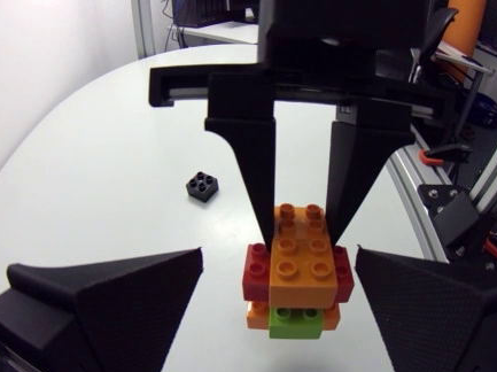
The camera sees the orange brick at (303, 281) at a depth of 11 centimetres.
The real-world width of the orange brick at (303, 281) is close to 3 centimetres.
